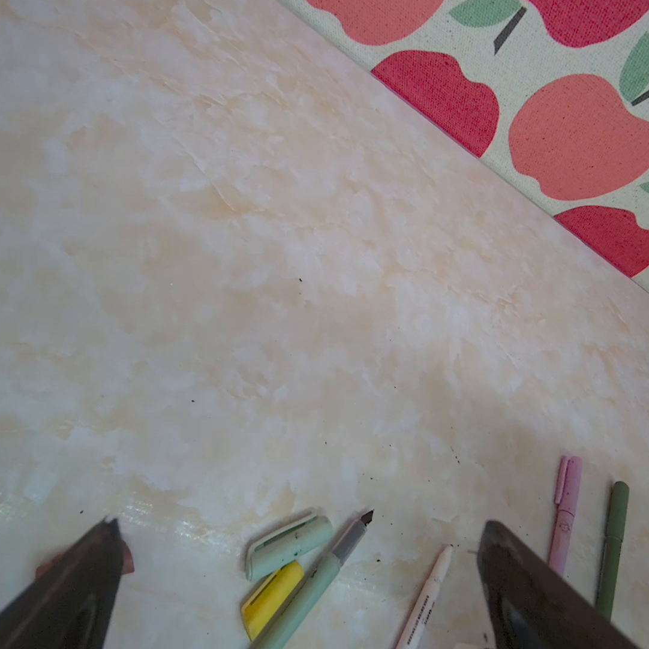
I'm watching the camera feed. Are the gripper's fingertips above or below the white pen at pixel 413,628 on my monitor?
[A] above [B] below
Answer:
A
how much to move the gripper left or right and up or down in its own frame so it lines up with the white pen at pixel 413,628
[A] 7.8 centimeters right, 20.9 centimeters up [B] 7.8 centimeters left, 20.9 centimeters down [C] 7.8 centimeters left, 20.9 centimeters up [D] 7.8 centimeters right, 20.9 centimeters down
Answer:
D
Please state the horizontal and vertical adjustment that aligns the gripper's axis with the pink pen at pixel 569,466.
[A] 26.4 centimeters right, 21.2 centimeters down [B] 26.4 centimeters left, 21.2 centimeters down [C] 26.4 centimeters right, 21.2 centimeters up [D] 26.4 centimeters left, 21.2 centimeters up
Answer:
A
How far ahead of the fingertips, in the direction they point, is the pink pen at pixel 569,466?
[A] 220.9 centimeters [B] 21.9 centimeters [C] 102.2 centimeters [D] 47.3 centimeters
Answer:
B
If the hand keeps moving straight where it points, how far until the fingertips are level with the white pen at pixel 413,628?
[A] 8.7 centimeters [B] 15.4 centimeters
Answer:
A
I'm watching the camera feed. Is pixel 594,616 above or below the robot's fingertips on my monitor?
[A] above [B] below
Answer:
B
